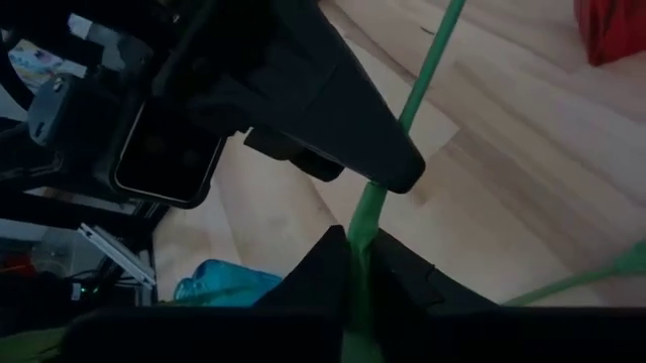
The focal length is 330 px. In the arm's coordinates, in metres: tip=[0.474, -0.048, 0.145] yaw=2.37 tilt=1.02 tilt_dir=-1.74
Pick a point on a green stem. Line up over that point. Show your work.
Green stem: pixel (370, 210)
Going straight down, the gripper lands at: (500, 282)
Error right in the image ≈ 0.015 m (measured in the arm's xy plane; from this camera angle, the point appears left of the landing spot)
Error up in the image ≈ 0.003 m
Image right, in the arm's axes = (cos(yaw), sin(yaw)) = (cos(2.37), sin(2.37)) = (-0.717, 0.697)
Image up, in the arm's axes = (-sin(yaw), cos(yaw)) = (-0.697, -0.717)
Move = error right * image right + error up * image up = 0.015 * (-0.717, 0.697) + 0.003 * (-0.697, -0.717) = (-0.013, 0.008) m
New position = tip + move = (0.474, -0.048) + (-0.013, 0.008) = (0.461, -0.040) m
Length of the move = sqrt((-0.013)^2 + 0.008^2) = 0.015 m
Lined up before the move (within 0.02 m)? 0.015 < 0.02, so yes
